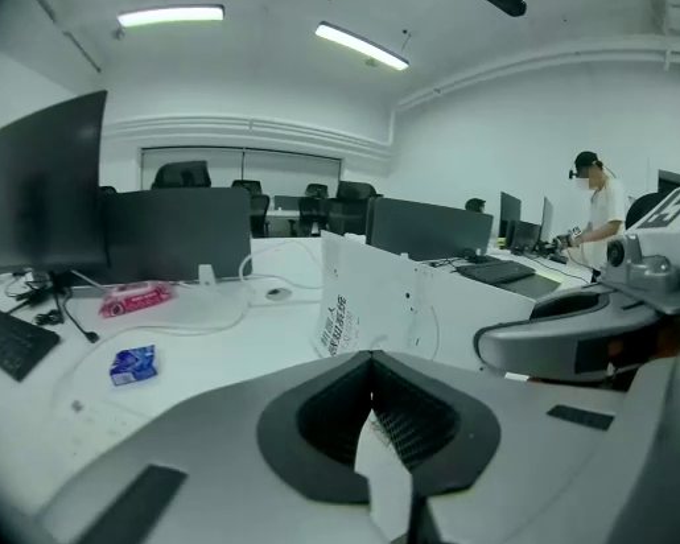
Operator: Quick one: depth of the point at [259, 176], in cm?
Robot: 332.0 cm
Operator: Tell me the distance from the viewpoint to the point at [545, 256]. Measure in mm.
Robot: 1089 mm
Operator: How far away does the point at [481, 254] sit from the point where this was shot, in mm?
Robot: 955 mm
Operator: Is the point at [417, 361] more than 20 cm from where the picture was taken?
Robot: No
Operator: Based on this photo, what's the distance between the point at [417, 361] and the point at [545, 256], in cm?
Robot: 187.7 cm
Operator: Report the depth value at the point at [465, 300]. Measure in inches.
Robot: 4.5 in
